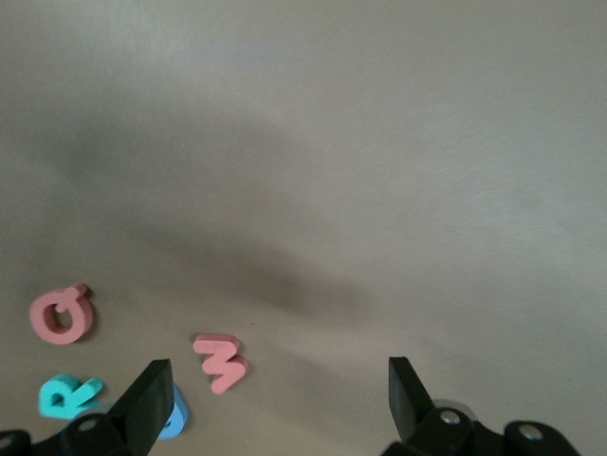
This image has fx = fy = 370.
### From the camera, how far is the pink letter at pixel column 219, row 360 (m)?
0.214 meters

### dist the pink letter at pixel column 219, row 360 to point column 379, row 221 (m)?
0.122 meters

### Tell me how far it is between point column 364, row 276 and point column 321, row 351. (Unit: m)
0.052 meters

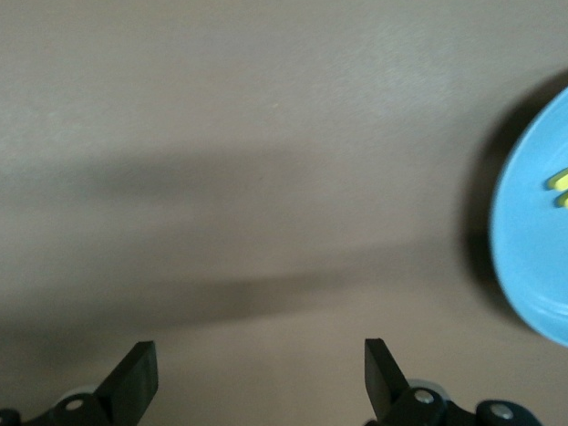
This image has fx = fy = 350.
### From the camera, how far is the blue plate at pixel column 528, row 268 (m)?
0.241 meters

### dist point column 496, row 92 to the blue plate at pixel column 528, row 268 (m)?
0.121 meters

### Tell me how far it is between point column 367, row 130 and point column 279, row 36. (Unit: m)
0.079 meters

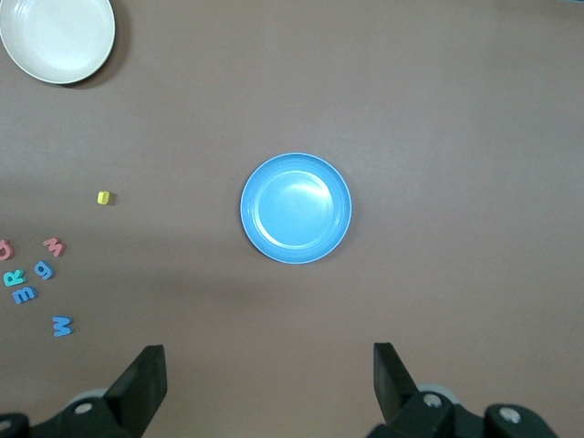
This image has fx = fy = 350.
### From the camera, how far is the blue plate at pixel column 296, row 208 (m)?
0.646 meters

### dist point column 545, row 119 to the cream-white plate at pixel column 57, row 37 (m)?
0.891 meters

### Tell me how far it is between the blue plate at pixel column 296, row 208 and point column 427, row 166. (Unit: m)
0.252 meters

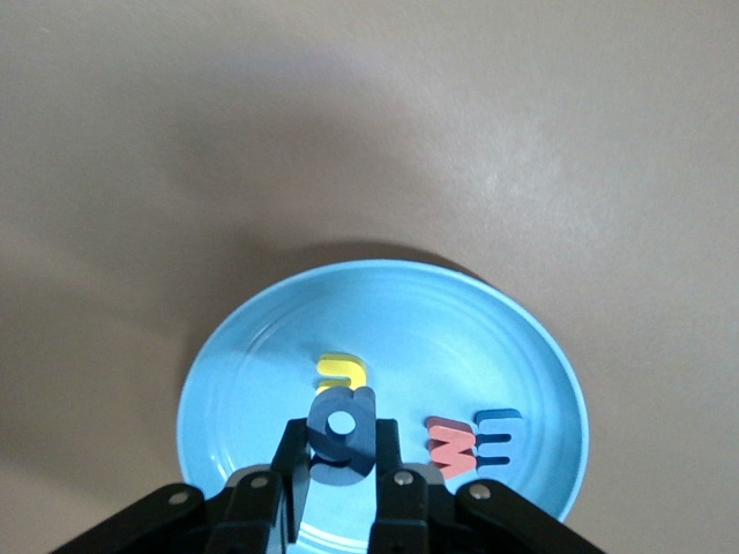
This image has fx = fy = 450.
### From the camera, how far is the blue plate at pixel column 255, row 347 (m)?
0.216 meters

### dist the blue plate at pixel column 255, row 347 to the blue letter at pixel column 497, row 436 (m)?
0.131 meters

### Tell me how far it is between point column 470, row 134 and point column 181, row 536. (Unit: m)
0.177 meters

